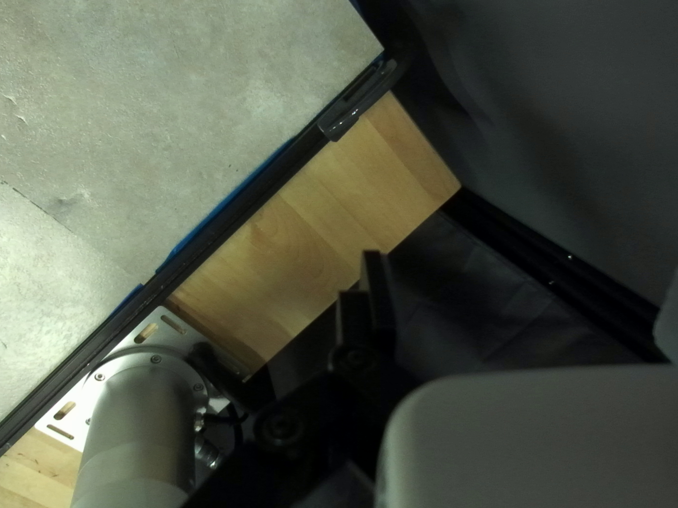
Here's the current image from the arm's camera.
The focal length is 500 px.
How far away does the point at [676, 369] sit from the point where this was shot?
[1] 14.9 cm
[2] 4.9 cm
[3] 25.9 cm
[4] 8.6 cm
[4]

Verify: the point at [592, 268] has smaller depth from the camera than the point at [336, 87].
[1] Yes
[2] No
[2]

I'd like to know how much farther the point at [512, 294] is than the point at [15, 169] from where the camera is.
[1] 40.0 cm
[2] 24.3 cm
[2]

